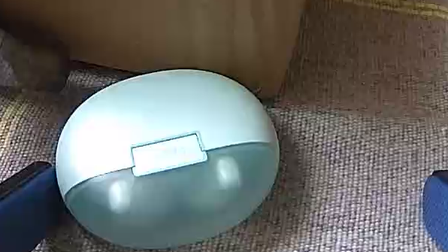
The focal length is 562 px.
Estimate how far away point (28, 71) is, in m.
0.160
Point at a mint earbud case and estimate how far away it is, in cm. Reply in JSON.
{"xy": [167, 158], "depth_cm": 11.9}
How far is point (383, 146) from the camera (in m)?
0.163
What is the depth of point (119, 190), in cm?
11.6
